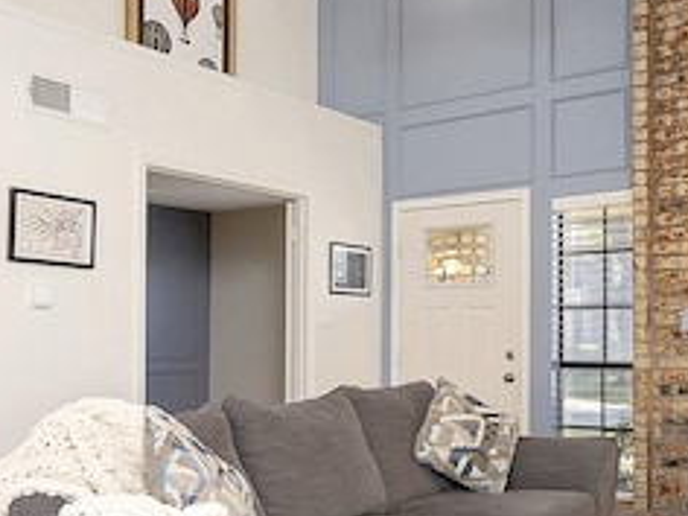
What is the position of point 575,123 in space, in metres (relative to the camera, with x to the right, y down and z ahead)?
(1.43, -0.81, 5.47)

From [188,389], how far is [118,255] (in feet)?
9.57

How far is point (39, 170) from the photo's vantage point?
4.27m

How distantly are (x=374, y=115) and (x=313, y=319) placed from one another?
158 cm

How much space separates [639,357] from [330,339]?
198 cm

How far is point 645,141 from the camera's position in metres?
4.97

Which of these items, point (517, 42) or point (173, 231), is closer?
point (517, 42)

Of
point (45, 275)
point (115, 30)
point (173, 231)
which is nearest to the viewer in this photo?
point (45, 275)

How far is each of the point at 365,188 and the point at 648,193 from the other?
1.96m

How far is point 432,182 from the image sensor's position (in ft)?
19.9

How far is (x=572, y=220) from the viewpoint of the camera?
18.0 ft

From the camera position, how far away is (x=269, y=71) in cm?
621

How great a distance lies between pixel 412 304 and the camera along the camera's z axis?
6.09m

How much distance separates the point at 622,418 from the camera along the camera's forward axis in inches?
205

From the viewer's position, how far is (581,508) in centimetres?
370

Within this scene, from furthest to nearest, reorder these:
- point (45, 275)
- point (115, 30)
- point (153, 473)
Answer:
point (115, 30) → point (45, 275) → point (153, 473)

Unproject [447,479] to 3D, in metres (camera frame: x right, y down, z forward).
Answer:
(0.48, 1.01, 3.98)

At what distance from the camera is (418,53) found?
6.20 m

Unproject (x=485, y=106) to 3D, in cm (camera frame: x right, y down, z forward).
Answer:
(93, -97, 586)

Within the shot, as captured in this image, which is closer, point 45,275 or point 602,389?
point 45,275

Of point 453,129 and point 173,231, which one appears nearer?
point 453,129

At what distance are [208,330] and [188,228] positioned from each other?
0.85 m

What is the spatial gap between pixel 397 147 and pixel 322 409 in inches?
118
